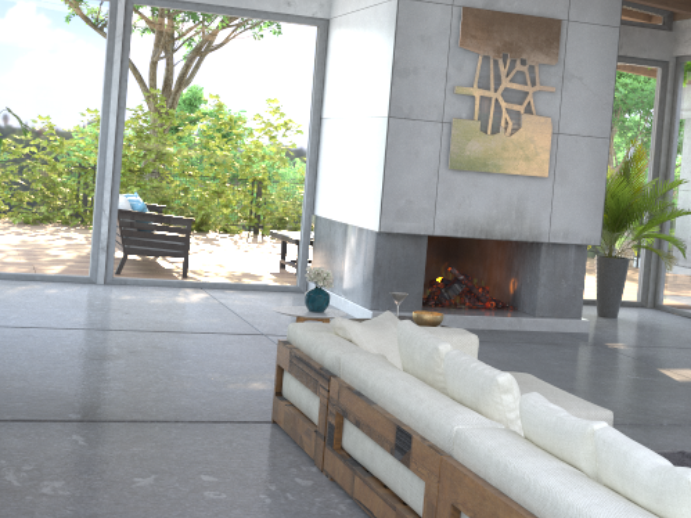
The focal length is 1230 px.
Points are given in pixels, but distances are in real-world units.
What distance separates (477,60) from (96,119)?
364cm

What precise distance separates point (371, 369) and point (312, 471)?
653mm

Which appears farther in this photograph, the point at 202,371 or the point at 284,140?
the point at 284,140

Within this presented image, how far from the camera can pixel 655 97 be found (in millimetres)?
13025

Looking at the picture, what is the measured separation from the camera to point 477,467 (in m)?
3.78

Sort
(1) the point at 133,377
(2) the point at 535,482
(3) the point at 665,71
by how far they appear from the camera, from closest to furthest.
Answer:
(2) the point at 535,482, (1) the point at 133,377, (3) the point at 665,71

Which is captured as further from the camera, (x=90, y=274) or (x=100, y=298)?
(x=90, y=274)

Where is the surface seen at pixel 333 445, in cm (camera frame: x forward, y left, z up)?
(519, 5, -78)

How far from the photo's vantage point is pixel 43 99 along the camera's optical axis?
11.3 m

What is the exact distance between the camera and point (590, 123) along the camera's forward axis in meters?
10.5

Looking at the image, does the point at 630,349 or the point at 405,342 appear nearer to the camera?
the point at 405,342

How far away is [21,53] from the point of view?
36.8ft

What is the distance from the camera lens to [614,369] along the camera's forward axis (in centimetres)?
876

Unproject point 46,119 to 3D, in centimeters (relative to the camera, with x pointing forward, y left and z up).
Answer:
(1133, 271, 127)

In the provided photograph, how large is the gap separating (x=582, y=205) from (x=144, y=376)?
475 centimetres

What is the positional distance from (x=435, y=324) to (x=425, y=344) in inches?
74.2

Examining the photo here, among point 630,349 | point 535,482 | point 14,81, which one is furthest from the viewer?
point 14,81

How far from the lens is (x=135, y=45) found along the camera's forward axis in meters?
11.5

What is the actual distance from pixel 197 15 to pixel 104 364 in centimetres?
504

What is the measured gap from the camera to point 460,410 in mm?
4150

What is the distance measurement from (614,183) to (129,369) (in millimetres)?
7104

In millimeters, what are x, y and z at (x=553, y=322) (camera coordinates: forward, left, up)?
(10576, -1801, -547)

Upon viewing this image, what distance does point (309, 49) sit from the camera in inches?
470
